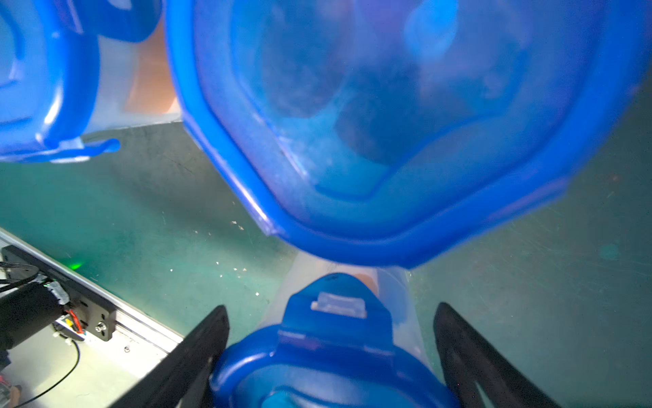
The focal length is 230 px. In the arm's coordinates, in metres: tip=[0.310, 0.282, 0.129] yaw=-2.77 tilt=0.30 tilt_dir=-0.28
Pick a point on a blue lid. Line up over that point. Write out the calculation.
Blue lid: pixel (311, 364)
Spot straight below the gripper: (327, 321)
Offset right in the image ≈ 0.000 m
Offset up in the image ≈ 0.009 m, after correcting for the viewing angle (in raw pixels, the point is below the landing spot)
Image right, in the arm's axes = (cos(yaw), sin(yaw)) = (cos(-2.77), sin(-2.77)) = (-0.932, -0.363)
Image up, in the arm's axes = (-sin(yaw), cos(yaw)) = (0.363, -0.932)
Move = offset right × image right + offset up × image up = 0.000 × (-0.932, -0.363) + 0.009 × (0.363, -0.932) = (0.003, -0.008) m
Target = tip + move = (0.310, 0.282) + (0.003, -0.008) = (0.313, 0.274) m
Length of the move = √(0.003² + (-0.008)²) = 0.009 m
Lined up before moving (within 0.02 m)? 0.009 < 0.02, so yes
